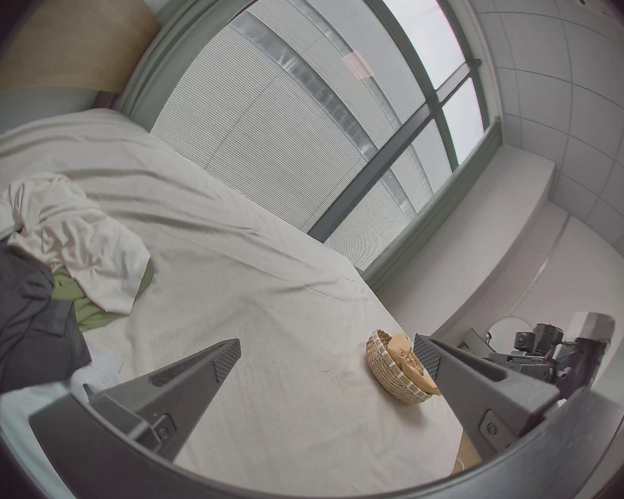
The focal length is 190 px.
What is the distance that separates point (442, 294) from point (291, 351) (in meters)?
1.85

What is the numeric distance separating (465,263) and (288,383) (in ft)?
6.61

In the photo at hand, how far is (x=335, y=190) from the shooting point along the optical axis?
4.618ft

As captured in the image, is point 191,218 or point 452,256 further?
point 452,256

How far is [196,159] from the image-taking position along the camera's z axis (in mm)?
914

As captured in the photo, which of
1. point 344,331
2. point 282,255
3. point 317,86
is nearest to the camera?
point 344,331

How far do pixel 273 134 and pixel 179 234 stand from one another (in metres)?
0.91

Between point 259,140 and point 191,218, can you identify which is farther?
point 259,140

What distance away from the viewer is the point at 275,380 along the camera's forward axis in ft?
0.94

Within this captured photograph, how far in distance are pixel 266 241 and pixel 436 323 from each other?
5.930 ft

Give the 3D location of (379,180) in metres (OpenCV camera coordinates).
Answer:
(0.539, -0.562, 1.388)

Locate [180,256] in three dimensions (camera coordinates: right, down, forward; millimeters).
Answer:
(-279, 16, 350)

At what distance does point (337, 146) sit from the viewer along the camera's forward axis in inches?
47.42

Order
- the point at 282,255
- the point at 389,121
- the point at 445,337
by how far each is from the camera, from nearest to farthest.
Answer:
the point at 282,255 → the point at 389,121 → the point at 445,337

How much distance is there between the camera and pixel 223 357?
77 mm

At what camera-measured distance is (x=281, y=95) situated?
2.925 feet

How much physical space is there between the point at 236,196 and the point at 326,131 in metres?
0.73

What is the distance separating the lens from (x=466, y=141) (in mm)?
1432

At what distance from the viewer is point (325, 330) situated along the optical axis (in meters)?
0.52

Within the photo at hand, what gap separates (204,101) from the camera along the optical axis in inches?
29.80

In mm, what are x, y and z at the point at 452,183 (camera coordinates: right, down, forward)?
(1425, -677, 1529)

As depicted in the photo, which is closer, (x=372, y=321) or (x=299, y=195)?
(x=372, y=321)

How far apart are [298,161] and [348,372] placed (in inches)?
46.71
